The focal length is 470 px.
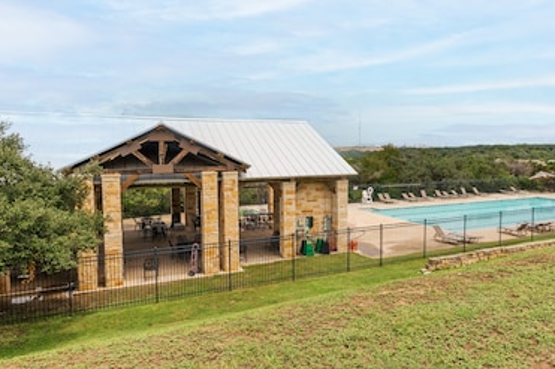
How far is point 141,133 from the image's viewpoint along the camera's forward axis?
54.0 ft

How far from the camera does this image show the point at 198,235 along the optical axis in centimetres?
2421

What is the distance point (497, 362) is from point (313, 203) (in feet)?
48.4

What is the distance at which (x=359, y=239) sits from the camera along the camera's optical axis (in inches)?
870

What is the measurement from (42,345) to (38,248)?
2.15 meters

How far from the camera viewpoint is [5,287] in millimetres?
16139

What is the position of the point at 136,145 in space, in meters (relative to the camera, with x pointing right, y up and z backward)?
(-4.77, 1.34, -16.58)

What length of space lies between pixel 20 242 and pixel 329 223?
1279 cm

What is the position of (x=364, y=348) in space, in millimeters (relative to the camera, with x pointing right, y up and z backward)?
(1352, -2532, -7142)

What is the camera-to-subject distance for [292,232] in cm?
1907

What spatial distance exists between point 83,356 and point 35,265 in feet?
33.5

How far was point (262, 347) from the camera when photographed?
749 centimetres

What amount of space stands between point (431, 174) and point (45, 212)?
1497 inches

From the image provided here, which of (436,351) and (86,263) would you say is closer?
(436,351)

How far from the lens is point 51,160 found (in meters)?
17.2

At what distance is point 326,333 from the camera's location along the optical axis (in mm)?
7855

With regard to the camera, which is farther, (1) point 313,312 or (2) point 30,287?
(2) point 30,287

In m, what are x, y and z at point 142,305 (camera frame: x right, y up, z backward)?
(-3.83, -3.50, -13.94)

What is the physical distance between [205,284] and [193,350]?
27.3 ft

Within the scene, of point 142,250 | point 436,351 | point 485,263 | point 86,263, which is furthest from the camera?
point 142,250

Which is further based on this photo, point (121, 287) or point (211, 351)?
point (121, 287)

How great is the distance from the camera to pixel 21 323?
42.1 feet

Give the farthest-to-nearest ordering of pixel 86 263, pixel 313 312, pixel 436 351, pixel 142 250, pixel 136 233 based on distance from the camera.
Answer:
pixel 136 233 → pixel 142 250 → pixel 86 263 → pixel 313 312 → pixel 436 351
